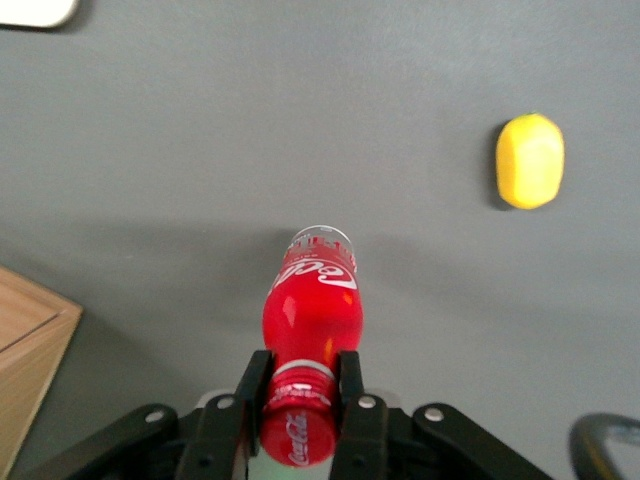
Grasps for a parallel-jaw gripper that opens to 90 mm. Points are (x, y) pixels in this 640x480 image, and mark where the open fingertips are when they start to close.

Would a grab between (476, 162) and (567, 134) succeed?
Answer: Yes

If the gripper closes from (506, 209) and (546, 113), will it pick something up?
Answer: Yes

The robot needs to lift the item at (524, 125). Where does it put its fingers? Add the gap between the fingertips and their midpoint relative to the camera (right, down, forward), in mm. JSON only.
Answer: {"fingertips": [[473, 178], [569, 139]], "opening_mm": 89, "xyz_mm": [177, -74, 346]}

